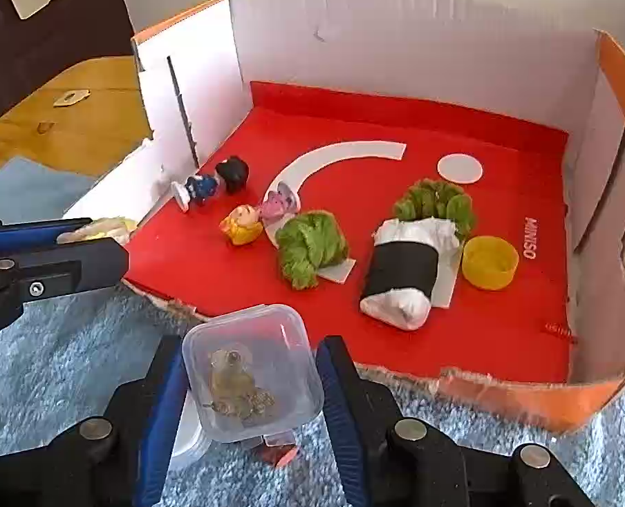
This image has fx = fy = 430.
estimated 3D distance, the point at (62, 68) to the point at (145, 0) (m) = 0.431
the point at (316, 278)-the point at (77, 34) closer to camera = point at (316, 278)
extra depth of the point at (62, 68) over the point at (558, 369) (m) = 1.037
depth reading for the point at (476, 405) (m) = 0.165
the point at (145, 0) depth estimate (m) = 1.343
direct distance the point at (316, 278)–the point at (558, 369) (m) = 0.131
the point at (129, 332) distance from lens (m) = 0.211
